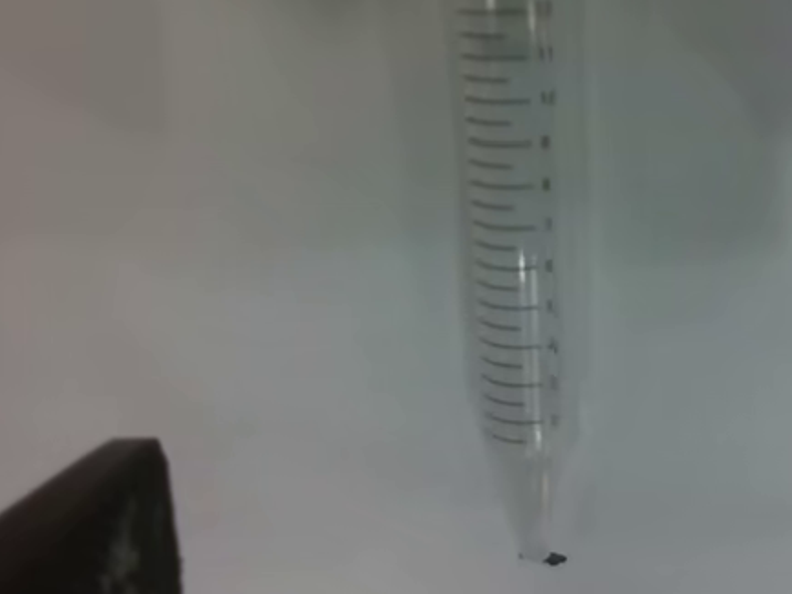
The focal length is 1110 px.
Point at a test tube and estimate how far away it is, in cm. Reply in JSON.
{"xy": [502, 158], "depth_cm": 18.9}
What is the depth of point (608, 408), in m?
0.201
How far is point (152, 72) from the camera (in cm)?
18.5
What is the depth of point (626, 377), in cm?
19.9
